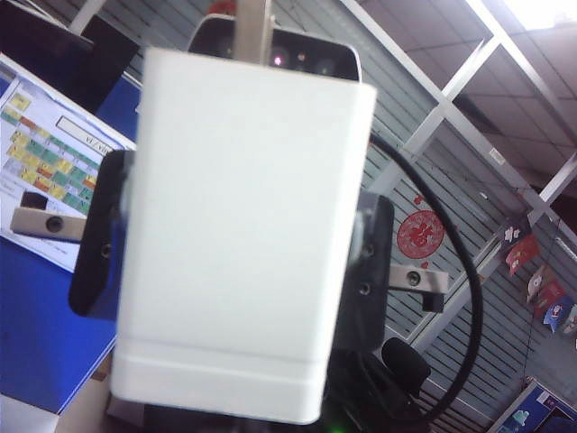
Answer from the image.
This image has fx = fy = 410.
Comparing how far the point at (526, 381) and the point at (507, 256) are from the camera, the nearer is the point at (507, 256).
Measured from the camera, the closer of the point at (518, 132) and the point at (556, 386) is the point at (556, 386).
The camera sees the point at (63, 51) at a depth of 3.8 feet.
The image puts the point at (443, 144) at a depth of 6.6 feet.
